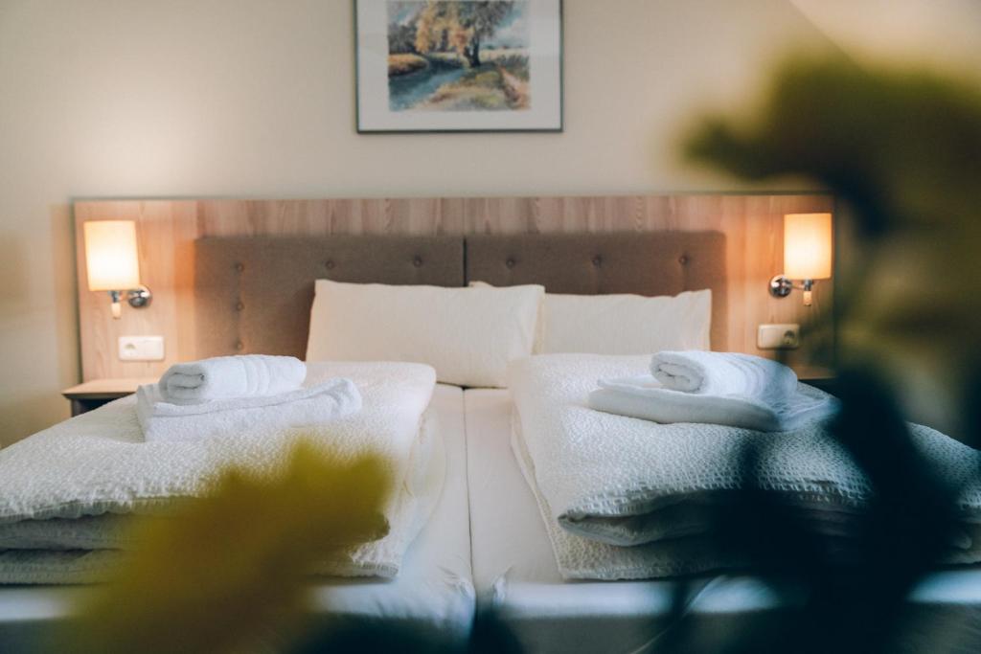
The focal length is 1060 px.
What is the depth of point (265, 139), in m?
4.010
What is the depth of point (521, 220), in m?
4.012
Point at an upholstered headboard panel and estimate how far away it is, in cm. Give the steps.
Location: (288, 271)
Endpoints: (194, 290), (724, 255)
Size in the image = √((724 − 194)² + (290 − 255)²) = 531 px
Physical size ≈ 195.6 cm
Distance = focal length × physical size ÷ size in the image = 1060 × 195.6 ÷ 531 = 390.5 cm
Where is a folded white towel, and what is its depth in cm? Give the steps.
Location: (244, 412)
Endpoints: (140, 421), (360, 402)
Size in the image = √((360 − 140)² + (421 − 402)²) = 221 px
Physical size ≈ 54.3 cm
Distance = focal length × physical size ÷ size in the image = 1060 × 54.3 ÷ 221 = 260.4 cm
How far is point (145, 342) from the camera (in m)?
3.945
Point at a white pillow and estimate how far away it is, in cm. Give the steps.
Location: (623, 323)
Endpoints: (472, 285), (711, 323)
Size in the image = √((711 − 472)² + (323 − 285)²) = 242 px
Physical size ≈ 82.5 cm
Distance = focal length × physical size ÷ size in the image = 1060 × 82.5 ÷ 242 = 361.4 cm
